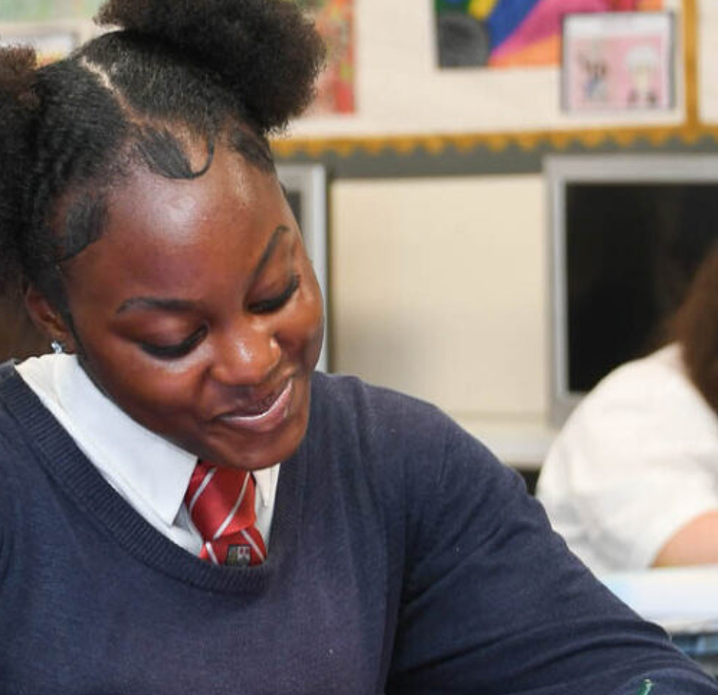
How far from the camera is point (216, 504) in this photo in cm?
153

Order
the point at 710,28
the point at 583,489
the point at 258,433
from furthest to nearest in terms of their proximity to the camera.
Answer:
the point at 710,28, the point at 583,489, the point at 258,433

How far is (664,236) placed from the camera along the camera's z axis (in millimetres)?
3873

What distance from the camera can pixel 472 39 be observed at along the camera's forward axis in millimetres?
4191

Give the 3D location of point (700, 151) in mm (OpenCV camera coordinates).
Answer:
(570, -327, 4018)

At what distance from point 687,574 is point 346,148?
5.76ft

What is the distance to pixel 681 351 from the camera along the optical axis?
3507 millimetres

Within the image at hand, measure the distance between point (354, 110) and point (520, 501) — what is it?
8.76 feet

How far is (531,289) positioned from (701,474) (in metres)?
0.87

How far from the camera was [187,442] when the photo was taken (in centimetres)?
150

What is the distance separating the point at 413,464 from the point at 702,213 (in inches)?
89.2

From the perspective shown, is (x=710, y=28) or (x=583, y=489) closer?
(x=583, y=489)

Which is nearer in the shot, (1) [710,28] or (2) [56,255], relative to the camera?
(2) [56,255]

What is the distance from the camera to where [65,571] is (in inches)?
58.7

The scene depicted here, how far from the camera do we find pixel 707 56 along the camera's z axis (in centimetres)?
401

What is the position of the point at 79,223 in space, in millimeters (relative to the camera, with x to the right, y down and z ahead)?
(-176, -78, 1502)

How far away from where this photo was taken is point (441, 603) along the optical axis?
166cm

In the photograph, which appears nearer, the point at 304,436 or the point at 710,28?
the point at 304,436

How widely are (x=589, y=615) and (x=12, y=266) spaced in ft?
1.48

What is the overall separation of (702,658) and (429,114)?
1786 millimetres

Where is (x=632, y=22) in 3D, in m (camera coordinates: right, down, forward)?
(0.46, -0.55, 4.05)

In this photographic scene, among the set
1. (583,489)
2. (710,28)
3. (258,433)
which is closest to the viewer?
(258,433)

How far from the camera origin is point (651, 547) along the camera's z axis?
3270 mm
